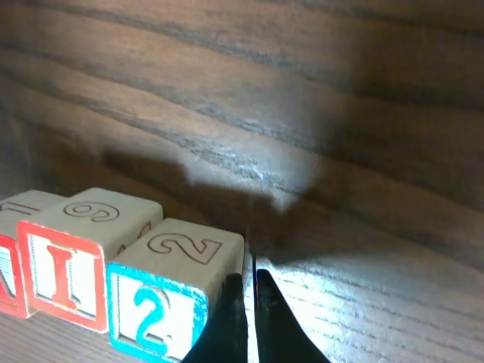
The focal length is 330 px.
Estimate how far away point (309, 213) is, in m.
0.096
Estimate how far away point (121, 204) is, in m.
0.107
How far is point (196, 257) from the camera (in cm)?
9.1
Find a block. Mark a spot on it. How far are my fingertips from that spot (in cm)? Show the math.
Where the fingertips would meet: pixel (238, 300), depth ≈ 9.5 cm
Block: pixel (73, 237), depth ≈ 8.8 cm
Forward = object depth − fingertip depth = 8.8 − 9.5 = -0.7 cm
Right of the fingertips ≈ -4.5 cm
Down from the fingertips ≈ -1.9 cm
Distance = √(forward² + right² + down²) = √((-0.7)² + (-4.5)² + (-1.9)²) = 4.9 cm
